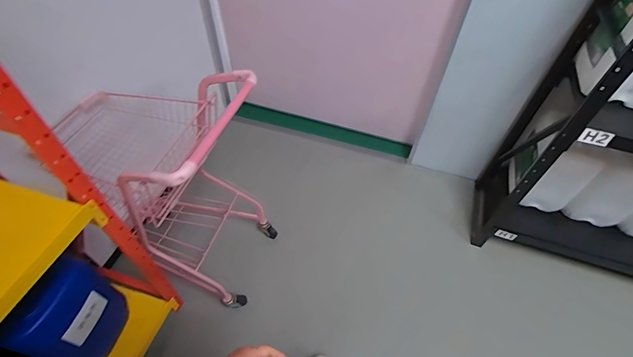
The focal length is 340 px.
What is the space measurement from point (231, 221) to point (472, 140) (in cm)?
130.8

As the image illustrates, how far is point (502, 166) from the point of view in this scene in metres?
1.74

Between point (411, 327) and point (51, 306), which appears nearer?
point (51, 306)

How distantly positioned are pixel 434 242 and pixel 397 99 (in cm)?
89.1

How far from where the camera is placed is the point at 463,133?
5.816 ft

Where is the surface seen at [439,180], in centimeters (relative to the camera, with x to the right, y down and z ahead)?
(72.7, 1.4, 198.7)

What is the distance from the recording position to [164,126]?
4.122 feet

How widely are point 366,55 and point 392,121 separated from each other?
0.43 m

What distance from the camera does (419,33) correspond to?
1.89 metres

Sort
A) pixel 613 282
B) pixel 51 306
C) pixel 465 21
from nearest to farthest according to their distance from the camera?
1. pixel 51 306
2. pixel 465 21
3. pixel 613 282

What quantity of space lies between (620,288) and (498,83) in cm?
116.3

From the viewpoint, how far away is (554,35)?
1292mm

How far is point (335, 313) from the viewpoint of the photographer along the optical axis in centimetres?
172.7

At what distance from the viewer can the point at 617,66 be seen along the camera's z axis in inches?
36.52

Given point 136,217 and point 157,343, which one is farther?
point 157,343

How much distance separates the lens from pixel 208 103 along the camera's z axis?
42.96 inches

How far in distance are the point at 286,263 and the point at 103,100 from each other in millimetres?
1077

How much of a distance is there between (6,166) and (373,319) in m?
1.62

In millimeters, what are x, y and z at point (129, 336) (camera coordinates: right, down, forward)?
(-710, 599, 1280)

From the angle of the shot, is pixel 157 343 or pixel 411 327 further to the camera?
pixel 411 327

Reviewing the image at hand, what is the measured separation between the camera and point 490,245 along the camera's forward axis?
1.72 metres

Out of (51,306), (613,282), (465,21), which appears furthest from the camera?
(613,282)

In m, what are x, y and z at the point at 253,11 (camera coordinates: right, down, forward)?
(-0.354, -0.928, 1.880)
